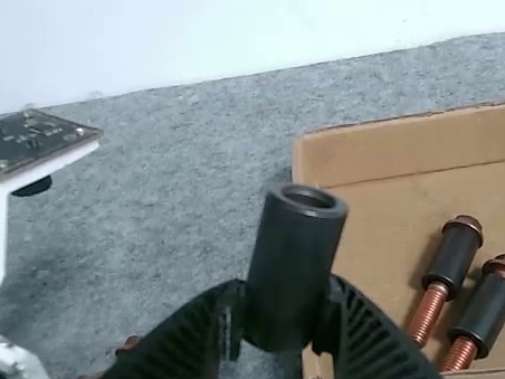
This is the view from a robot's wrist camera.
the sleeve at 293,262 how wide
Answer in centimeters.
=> About 1.9 cm across.
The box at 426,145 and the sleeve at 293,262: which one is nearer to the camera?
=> The sleeve is closest.
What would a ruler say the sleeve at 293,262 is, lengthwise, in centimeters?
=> About 4.1 cm, I think.
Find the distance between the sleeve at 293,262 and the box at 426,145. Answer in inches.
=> About 8.1 in, straight-line.
